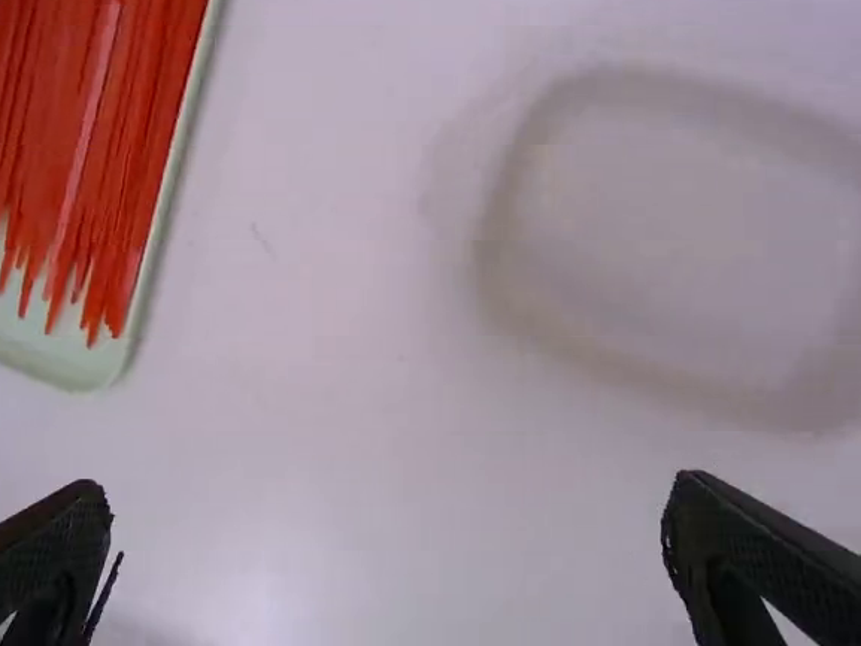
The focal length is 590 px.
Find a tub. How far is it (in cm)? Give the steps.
Position in the image: (667, 243)
Opposite edges: (650, 383), (727, 90)
Apparent size = √((727 - 650)² + (383 - 90)²) = 303 px
Physical size ≈ 14.1 cm
Depth = focal length · physical size / apparent size = 590 · 14.1 / 303 = 27.5 cm
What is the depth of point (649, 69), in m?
0.272
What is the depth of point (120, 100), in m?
0.310
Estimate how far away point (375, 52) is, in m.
0.293
